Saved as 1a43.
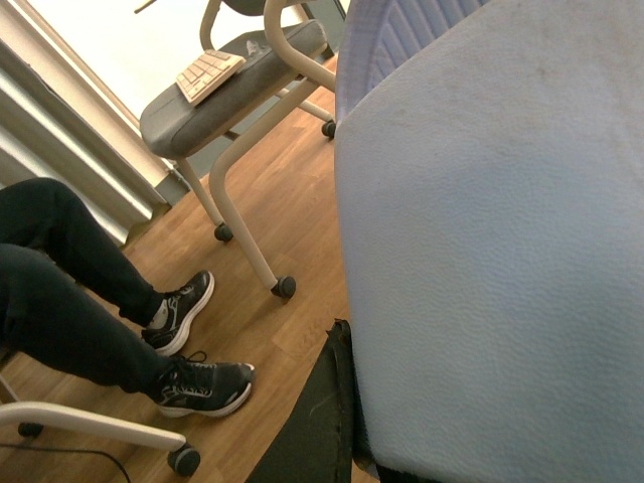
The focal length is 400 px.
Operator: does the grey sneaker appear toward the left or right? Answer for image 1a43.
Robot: Left
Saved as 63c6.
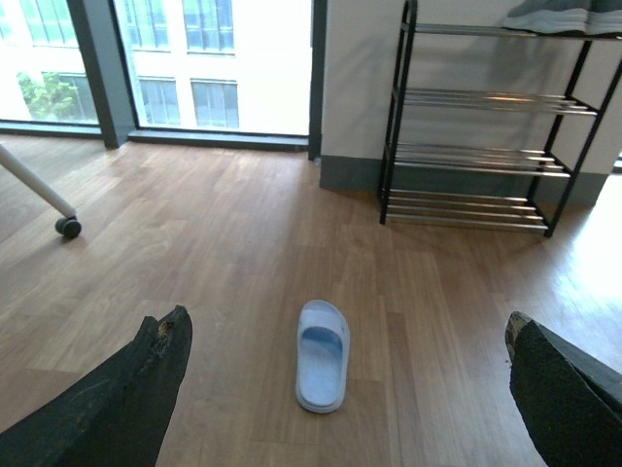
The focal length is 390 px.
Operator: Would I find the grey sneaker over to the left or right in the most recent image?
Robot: Right
